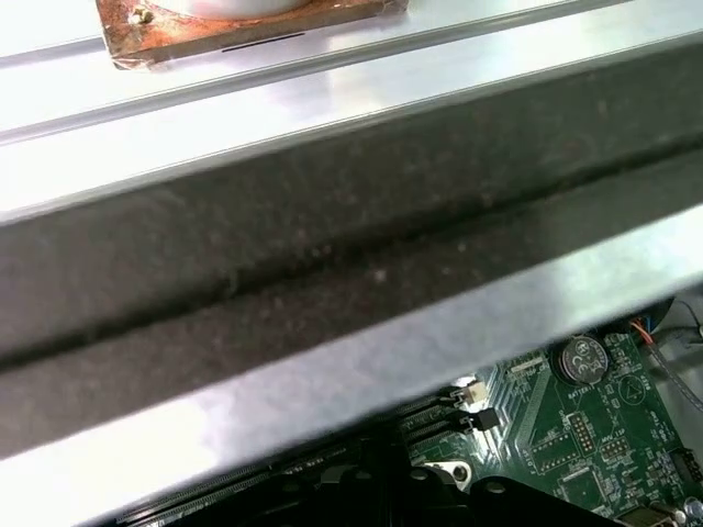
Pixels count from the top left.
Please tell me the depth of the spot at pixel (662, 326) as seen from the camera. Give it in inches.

8

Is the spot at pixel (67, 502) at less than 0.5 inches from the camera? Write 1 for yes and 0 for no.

0

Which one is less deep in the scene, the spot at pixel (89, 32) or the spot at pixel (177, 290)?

spot at pixel (177, 290)

